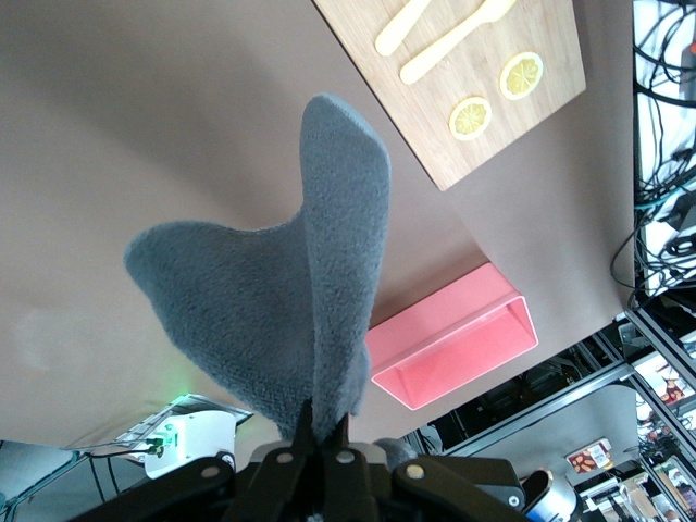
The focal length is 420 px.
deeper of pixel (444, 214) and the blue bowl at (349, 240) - no blue bowl in this image
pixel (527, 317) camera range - 0.849 m
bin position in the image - (457, 349)
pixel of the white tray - not found
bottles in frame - NO
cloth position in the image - (271, 294)
